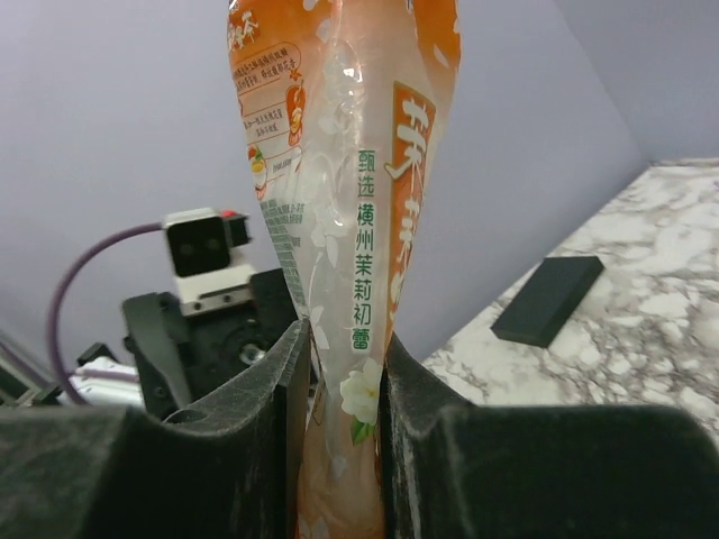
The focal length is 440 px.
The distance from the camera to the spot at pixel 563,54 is 75 centimetres.
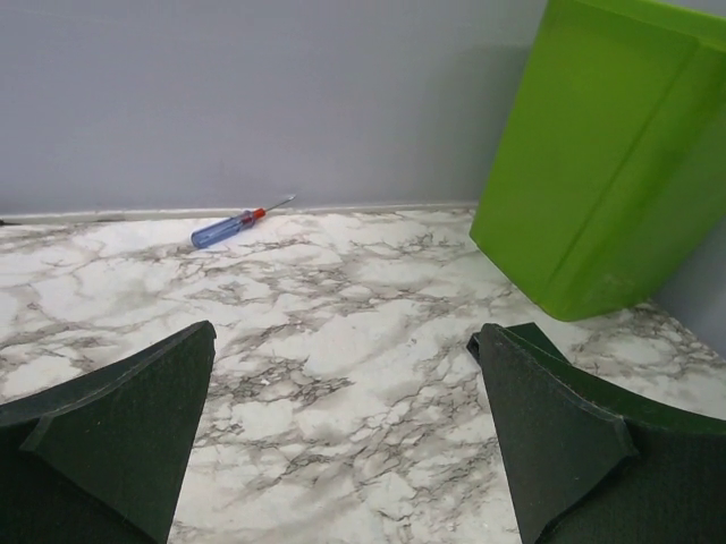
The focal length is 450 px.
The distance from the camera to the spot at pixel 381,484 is 39 centimetres.
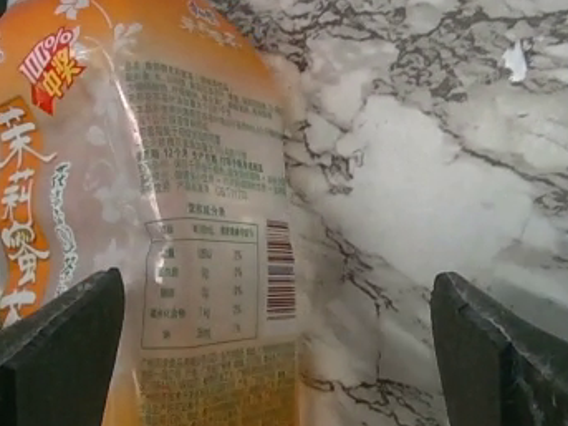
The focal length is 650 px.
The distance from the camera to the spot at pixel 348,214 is 19 centimetres.
